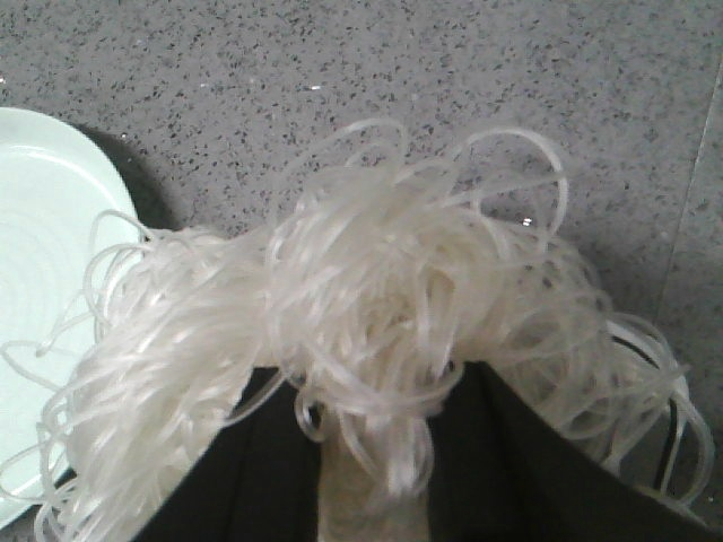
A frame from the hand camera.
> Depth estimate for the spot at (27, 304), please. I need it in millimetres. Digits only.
232
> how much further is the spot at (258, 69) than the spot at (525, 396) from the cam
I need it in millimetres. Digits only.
129
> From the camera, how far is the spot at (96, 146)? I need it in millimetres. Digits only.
227
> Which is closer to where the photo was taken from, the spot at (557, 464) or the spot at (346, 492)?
spot at (557, 464)
